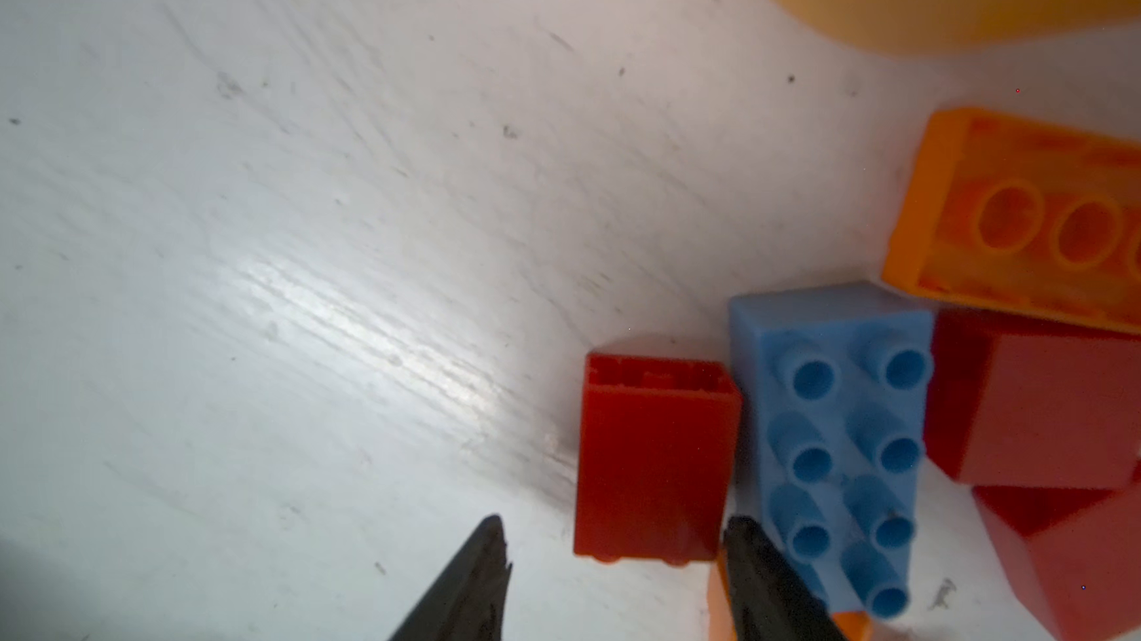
If the image is cropped to the columns between its left edge and the blue brick at pixel (828, 349)'s center, is the orange brick at pixel (1064, 224)'s center inside the crop?

No.

Would pushing the orange brick at pixel (1064, 224) toward the blue brick at pixel (828, 349) send it rightward in this image?

No.

